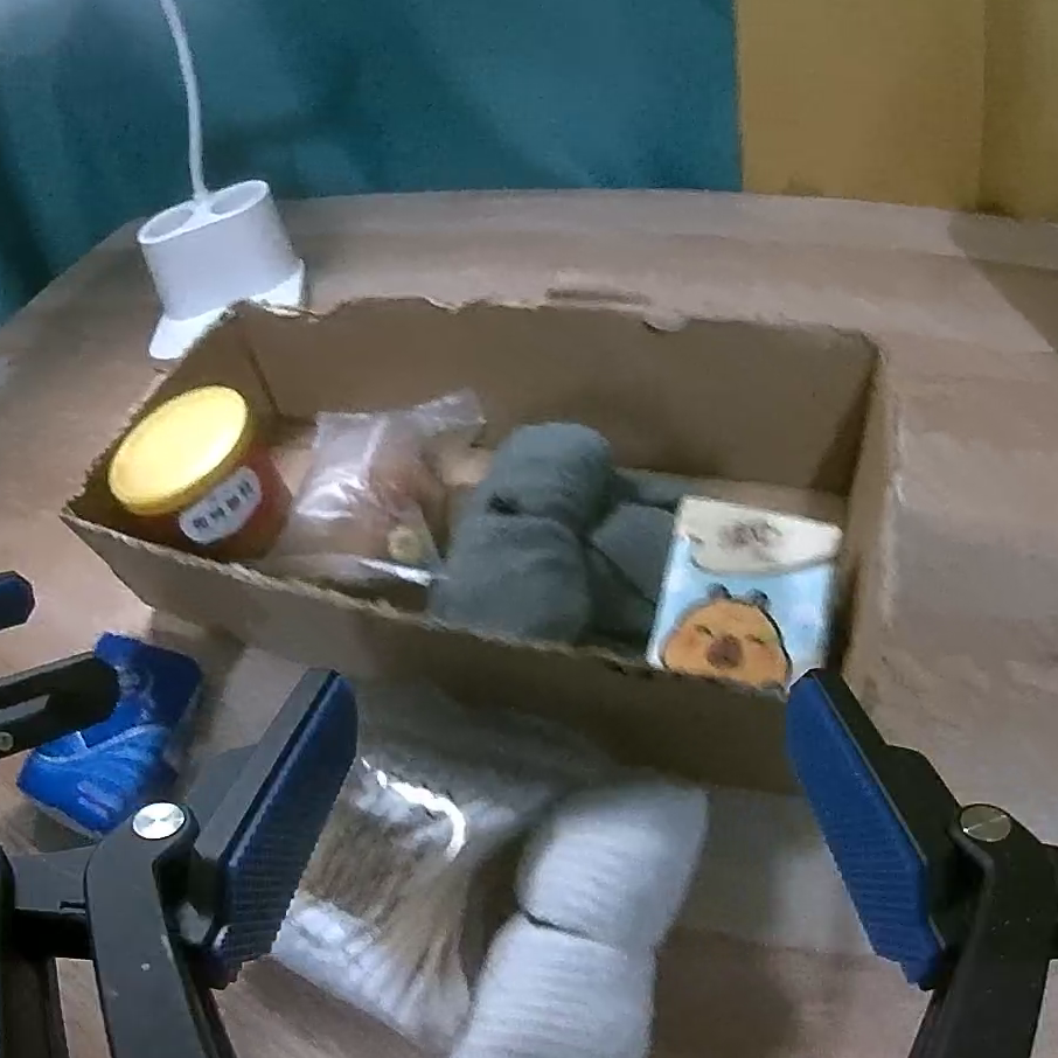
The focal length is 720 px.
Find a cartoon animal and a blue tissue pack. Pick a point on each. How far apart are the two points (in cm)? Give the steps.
Cartoon animal: pixel (726, 634), depth ≈ 17.8 cm
Blue tissue pack: pixel (103, 771), depth ≈ 18.2 cm
Gap across the image ≈ 19.8 cm
Depth gap = 18.2 − 17.8 = 0.4 cm
Distance = √(gap across the image² + depth gap²) = √(19.8² + 0.4²) = 19.8 cm
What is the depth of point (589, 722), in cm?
17.1
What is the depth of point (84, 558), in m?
0.28
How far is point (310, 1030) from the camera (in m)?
0.14
